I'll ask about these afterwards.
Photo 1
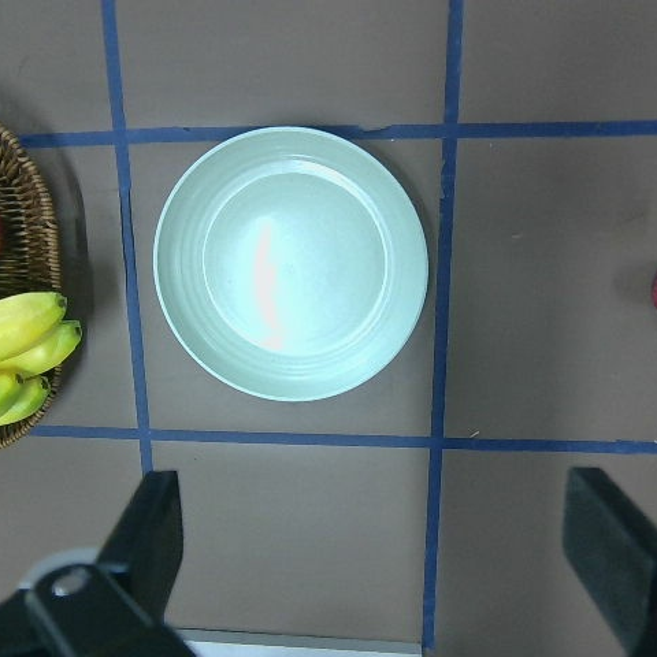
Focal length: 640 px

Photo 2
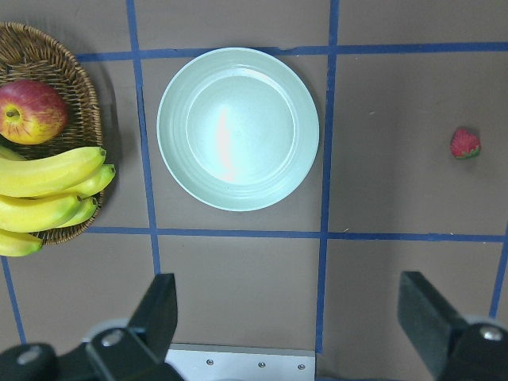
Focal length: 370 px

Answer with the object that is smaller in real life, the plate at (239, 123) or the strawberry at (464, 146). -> The strawberry
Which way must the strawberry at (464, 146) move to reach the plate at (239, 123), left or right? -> Left
